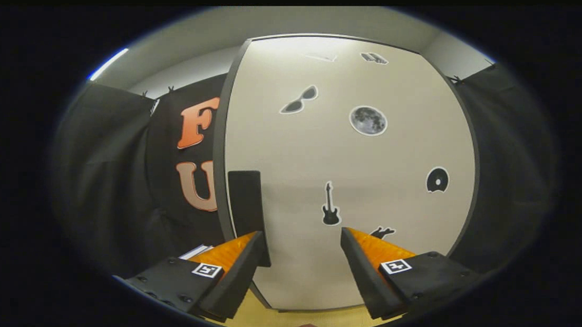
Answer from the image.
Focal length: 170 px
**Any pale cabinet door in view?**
yep

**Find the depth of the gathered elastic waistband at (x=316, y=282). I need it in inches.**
I can't answer that: there isn't a gathered elastic waistband in the photo.

